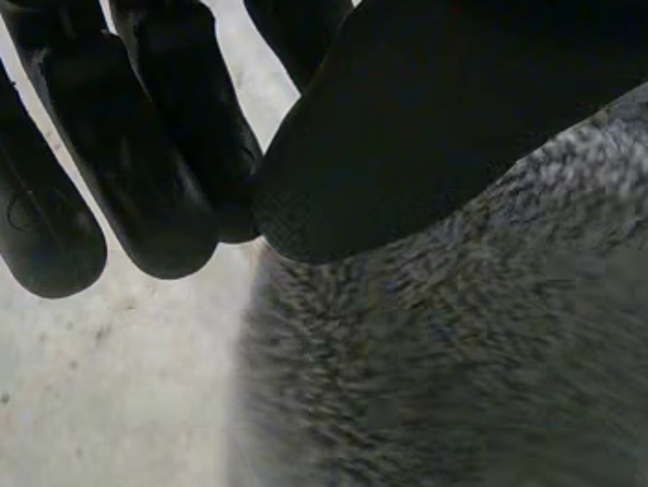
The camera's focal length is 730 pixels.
Prompt: Tell me the distance between the camera and the point at (x=21, y=393).
Response: approx. 63.9cm

Prompt: Could you check which is nearer to the camera, the point at (x=28, y=378) or the point at (x=258, y=95)?
Response: the point at (x=28, y=378)

Prompt: Quick one: depth of the point at (x=165, y=293)?
Response: approx. 69.7cm

Prompt: Is the point at (x=87, y=321) less than 30cm out from the lens? (Y/N)
Response: N

Prompt: From where this photo was taken, how far away is the point at (x=221, y=289)?
Response: approx. 69.7cm

Prompt: Depth estimate for the point at (x=91, y=404), please.
Response: approx. 63.0cm

Prompt: How far is the point at (x=87, y=321) away from the point at (x=21, y=393)?
Response: approx. 9.1cm

